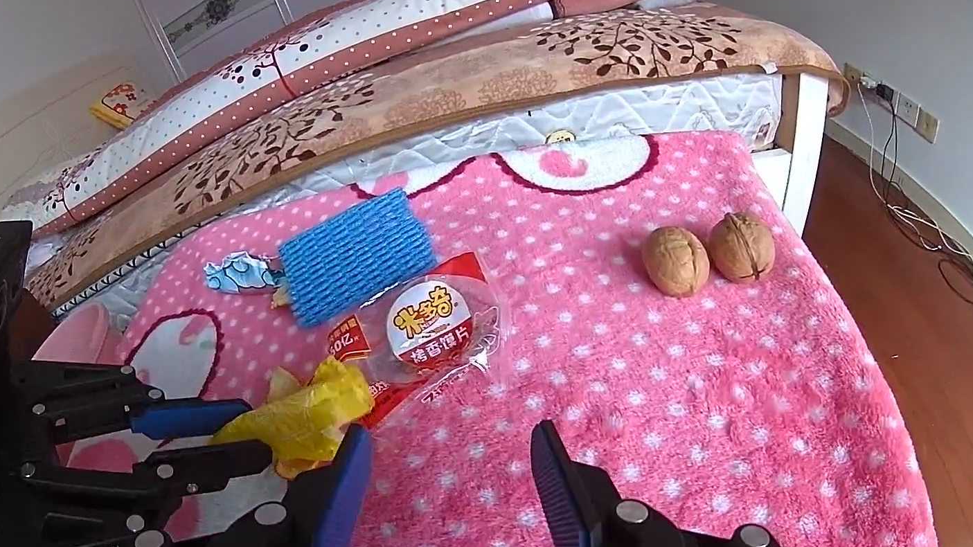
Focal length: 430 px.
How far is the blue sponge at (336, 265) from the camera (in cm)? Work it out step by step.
Physical size ≈ 8.8 cm
Edge pixels: (289, 289), (420, 223)
Apparent size = √((420 − 289)² + (289 − 223)²) = 147 px
Distance from the camera = focal length × physical size ÷ apparent size = 430 × 8.8 ÷ 147 = 25.7 cm
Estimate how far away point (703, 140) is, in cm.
25.7
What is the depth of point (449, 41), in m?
0.635
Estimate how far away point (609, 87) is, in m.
0.488
